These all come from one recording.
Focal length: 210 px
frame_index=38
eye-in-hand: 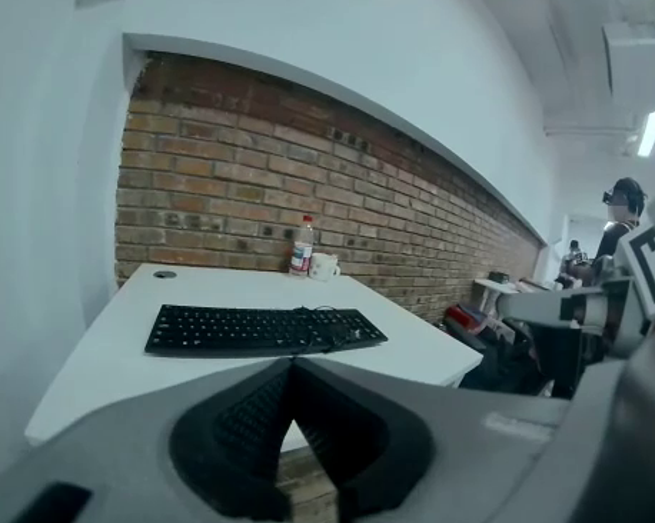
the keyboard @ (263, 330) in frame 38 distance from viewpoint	13.9 in
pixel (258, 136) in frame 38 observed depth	24.2 in
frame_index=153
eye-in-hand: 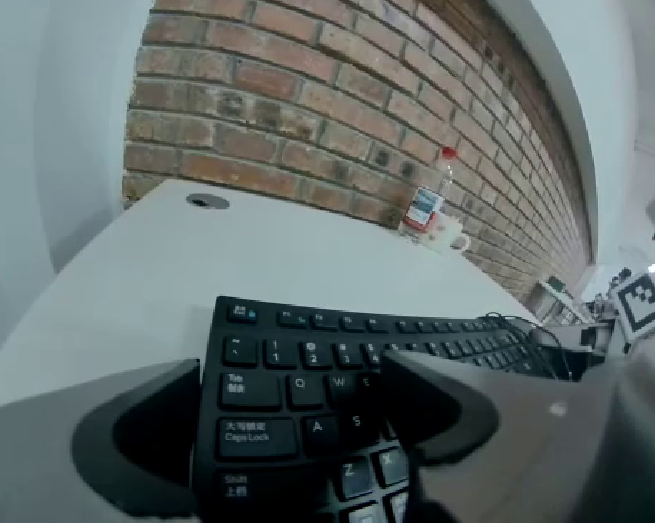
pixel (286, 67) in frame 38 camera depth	19.2 in
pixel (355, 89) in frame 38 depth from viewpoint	23.1 in
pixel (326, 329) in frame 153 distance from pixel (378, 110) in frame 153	17.3 in
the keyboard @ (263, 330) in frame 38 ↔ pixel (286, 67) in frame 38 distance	27.3 in
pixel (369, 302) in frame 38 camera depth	26.8 in
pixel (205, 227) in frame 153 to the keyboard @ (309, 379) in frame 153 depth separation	4.7 in
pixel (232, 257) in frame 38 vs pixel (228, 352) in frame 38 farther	pixel (232, 257) in frame 38
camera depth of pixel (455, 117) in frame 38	34.4 in
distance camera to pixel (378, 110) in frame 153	15.1 in
